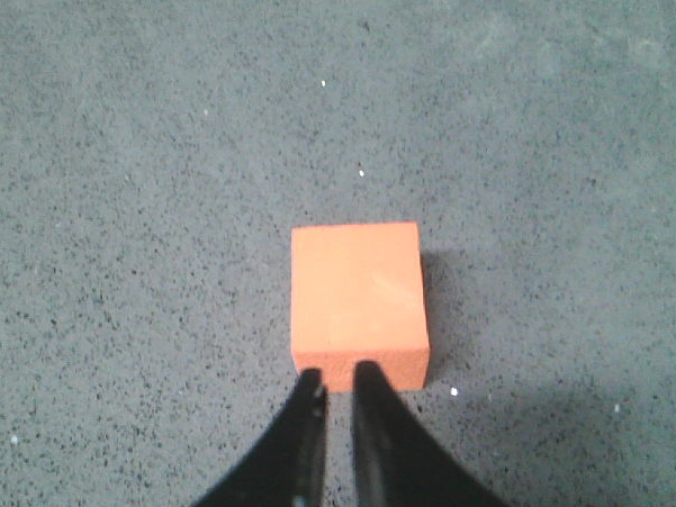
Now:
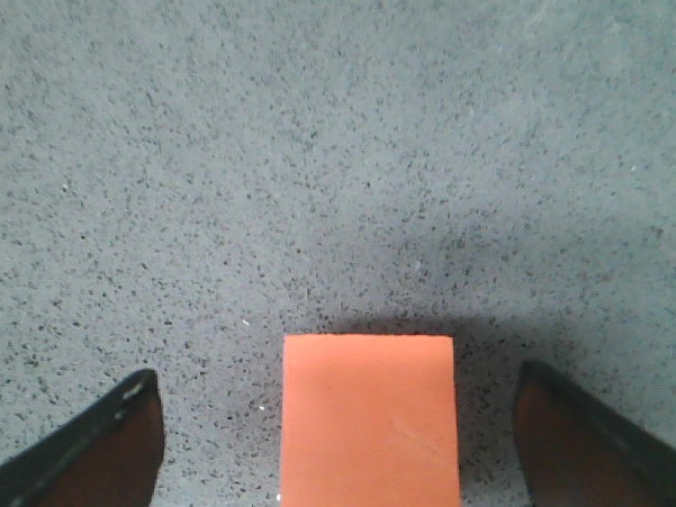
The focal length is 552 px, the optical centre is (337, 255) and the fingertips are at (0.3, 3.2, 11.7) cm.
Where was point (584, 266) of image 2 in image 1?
[534, 210]
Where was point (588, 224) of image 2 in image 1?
[535, 180]
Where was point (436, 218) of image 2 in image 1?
[414, 184]
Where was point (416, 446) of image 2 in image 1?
[392, 294]
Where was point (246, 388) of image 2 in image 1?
[267, 311]
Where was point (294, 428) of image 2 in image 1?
[301, 288]
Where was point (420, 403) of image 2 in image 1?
[393, 266]
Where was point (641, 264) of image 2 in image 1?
[580, 205]
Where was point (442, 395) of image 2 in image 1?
[410, 260]
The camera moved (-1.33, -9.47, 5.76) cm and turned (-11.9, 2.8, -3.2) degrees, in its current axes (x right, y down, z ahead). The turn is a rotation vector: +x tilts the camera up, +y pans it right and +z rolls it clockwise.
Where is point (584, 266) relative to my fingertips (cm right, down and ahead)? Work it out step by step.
Match in image 1: (534, 210)
Lens distortion: small
Corrected for the turn = (534, 210) rotated by (11.9, -2.8, 3.2) degrees = (516, 103)
Shift in y = 103 - 266 = -163 px
Pixels from centre = 103 - 255 = -152 px
Depth = (focal length * move down - pixels from centre * move ahead) / shift = (552 * (-9.47) - (-152) * 5.76) / (-163) = (-5227.44 - (-875.52)) / (-163) = -4351.92 / (-163) = 26.7 cm
Right of the camera ~ 11.8 cm
Down from the camera ~ 0.5 cm
Offset = (right, down, depth) - fingertips = (11.8, 0.5, 26.7) - (0.3, 3.2, 11.7) = (11.5, -2.7, 15.0) cm
Between the fingers? no
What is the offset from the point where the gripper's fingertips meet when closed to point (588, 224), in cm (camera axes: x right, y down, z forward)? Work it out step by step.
Match in image 1: (535, 180)
Lens distortion: small
Corrected for the turn = (535, 180) rotated by (11.9, -2.8, 3.2) degrees = (521, 72)
Shift in y = 72 - 224 = -152 px
Pixels from centre = 72 - 255 = -183 px
Depth = (focal length * move down - pixels from centre * move ahead) / shift = (552 * (-9.47) - (-183) * 5.76) / (-152) = (-5227.44 - (-1054.08)) / (-152) = -4173.36 / (-152) = 27.5 cm
Right of the camera = (x - centre x) * depth / focal length = (588 - 337) * 27.5 / 552 = 12.5 cm
Down from the camera = (y - centre y) * depth / focal length = (224 - 255) * 27.5 / 552 = -1.5 cm
Offset = (right, down, depth) - fingertips = (12.5, -1.5, 27.5) - (0.3, 3.2, 11.7) = (12.2, -4.7, 15.8) cm
Between the fingers? no
